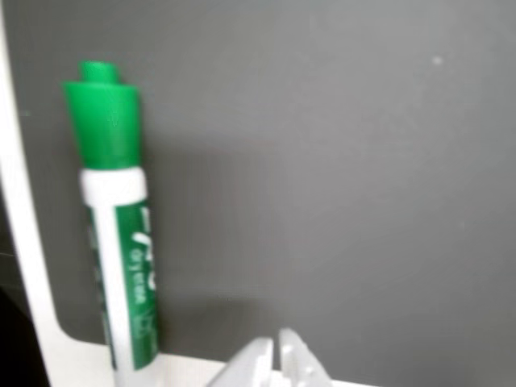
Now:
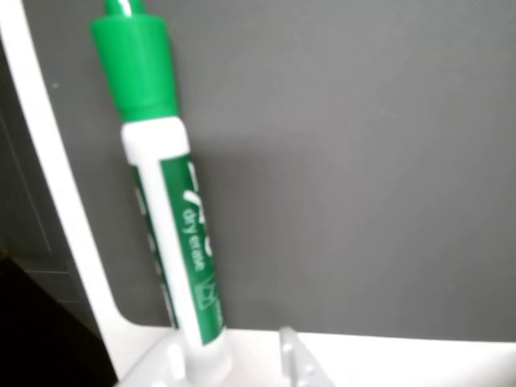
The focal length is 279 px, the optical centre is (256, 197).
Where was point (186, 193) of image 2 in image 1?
[137, 234]
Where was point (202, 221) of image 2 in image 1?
[149, 258]
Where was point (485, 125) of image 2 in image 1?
[395, 213]
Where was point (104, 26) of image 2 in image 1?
[77, 89]
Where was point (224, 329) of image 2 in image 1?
[158, 354]
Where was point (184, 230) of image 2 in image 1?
[129, 268]
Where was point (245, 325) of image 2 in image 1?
[179, 352]
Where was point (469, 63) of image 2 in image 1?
[387, 164]
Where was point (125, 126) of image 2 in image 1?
[86, 171]
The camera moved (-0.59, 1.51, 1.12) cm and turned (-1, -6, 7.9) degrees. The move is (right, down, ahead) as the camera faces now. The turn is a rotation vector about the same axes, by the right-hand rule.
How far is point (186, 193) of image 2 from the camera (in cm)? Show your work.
In image 1: (137, 234)
Lens distortion: small
With the camera's turn undone = (137, 234) rotated by (1, 6, -7.9) degrees = (176, 241)
Shift in y = 241 − 193 = 48 px
Pixels from centre = 241 − 197 = 44 px
Depth = (focal length × move down − pixels from centre × move ahead) ÷ shift = (279 × 1.51 − 44 × 1.12) ÷ 48 = (421.29 − 49.28) ÷ 48 = 372.01 ÷ 48 = 7.8 cm
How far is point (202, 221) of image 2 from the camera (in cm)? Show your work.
In image 1: (149, 258)
Lens distortion: small
With the camera's turn undone = (149, 258) rotated by (1, 6, -7.9) degrees = (190, 263)
Shift in y = 263 − 221 = 42 px
Pixels from centre = 263 − 197 = 66 px
Depth = (focal length × move down − pixels from centre × move ahead) ÷ shift = (279 × 1.51 − 66 × 1.12) ÷ 42 = (421.29 − 73.92) ÷ 42 = 347.37 ÷ 42 = 8.3 cm
